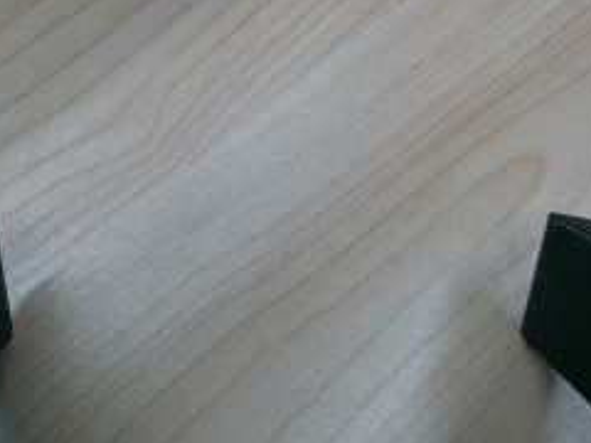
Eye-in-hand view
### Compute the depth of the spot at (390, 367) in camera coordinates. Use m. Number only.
0.119

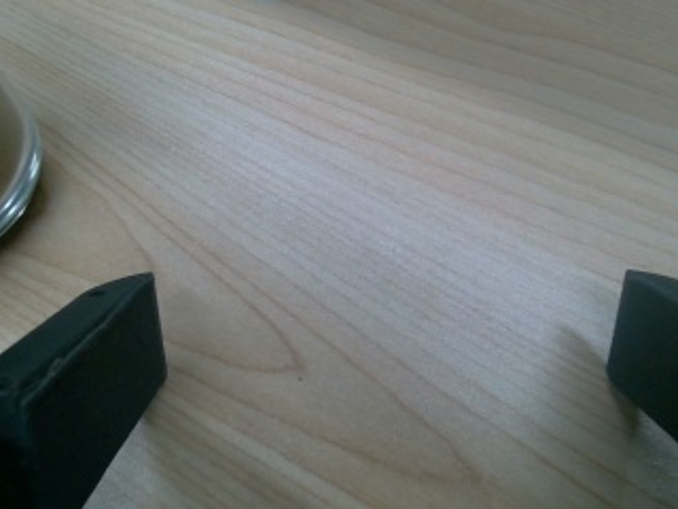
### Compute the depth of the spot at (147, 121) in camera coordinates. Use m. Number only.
0.138

